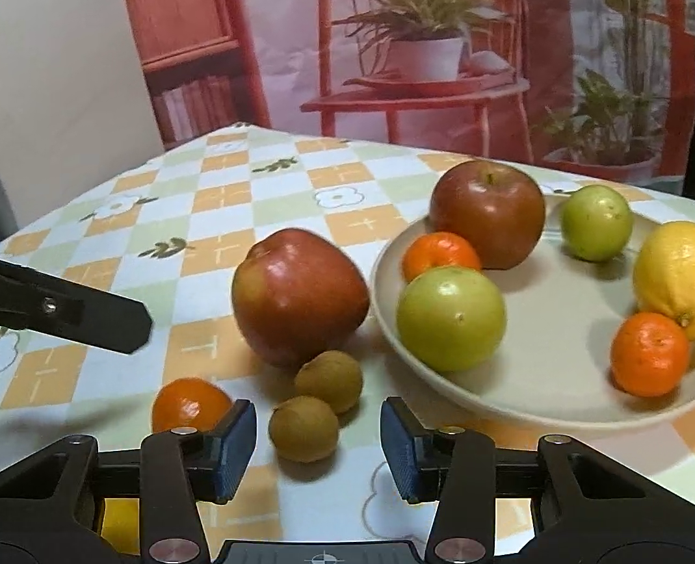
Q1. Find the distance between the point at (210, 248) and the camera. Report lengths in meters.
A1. 0.352 meters

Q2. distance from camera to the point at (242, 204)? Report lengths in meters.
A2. 0.415 meters

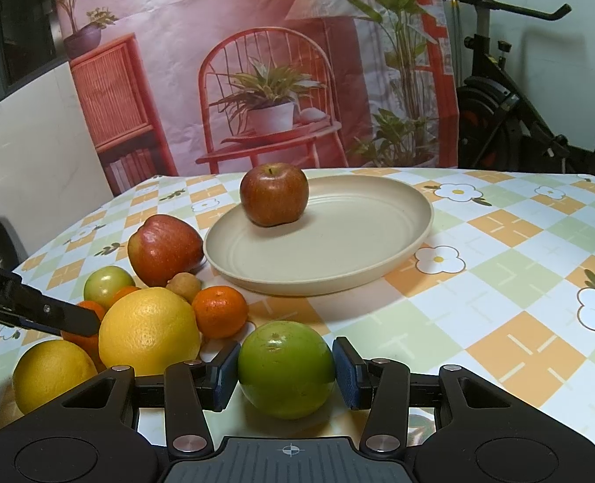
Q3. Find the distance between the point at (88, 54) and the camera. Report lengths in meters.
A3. 0.666 meters

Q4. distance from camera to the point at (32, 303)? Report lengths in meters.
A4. 0.139 meters

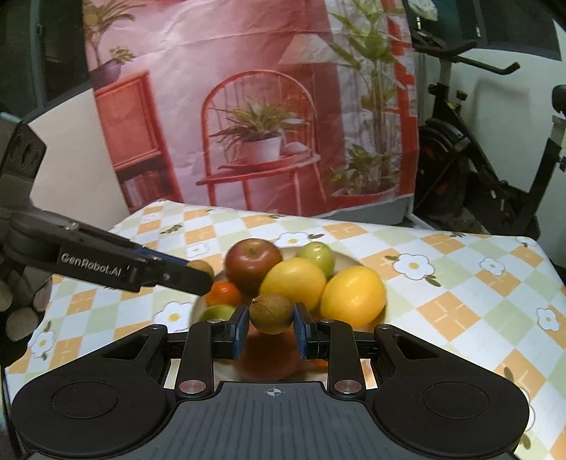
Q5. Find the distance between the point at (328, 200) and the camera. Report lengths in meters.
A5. 1.049 meters

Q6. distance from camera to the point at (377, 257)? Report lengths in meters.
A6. 0.331 meters

